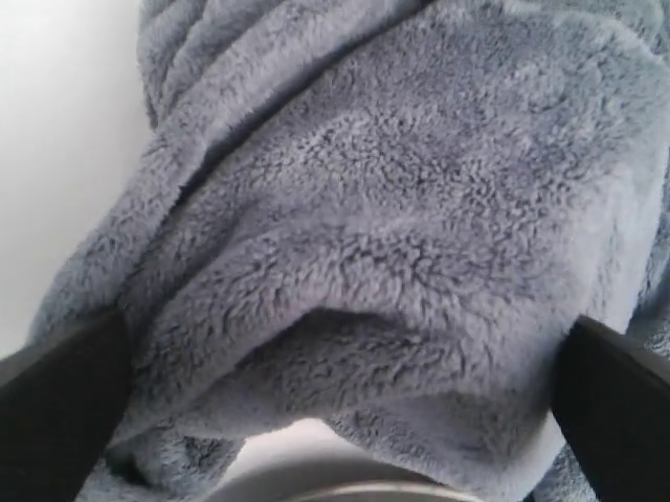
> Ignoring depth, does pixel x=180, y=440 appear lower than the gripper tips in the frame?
yes
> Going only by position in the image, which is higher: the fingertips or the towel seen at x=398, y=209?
the towel seen at x=398, y=209
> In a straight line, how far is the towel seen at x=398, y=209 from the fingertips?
about 4.1 centimeters
